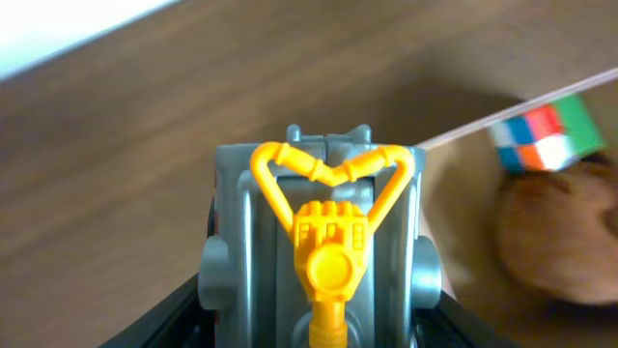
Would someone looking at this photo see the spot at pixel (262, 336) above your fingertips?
no
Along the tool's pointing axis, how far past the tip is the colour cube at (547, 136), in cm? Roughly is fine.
about 17 centimetres
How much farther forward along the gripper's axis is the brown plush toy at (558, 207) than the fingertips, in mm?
about 135 millimetres
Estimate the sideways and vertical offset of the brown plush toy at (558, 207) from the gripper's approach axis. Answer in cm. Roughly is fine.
19 centimetres right; 6 centimetres down
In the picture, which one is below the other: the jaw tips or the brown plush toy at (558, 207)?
the jaw tips
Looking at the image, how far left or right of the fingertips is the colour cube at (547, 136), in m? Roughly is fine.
0.19 metres right
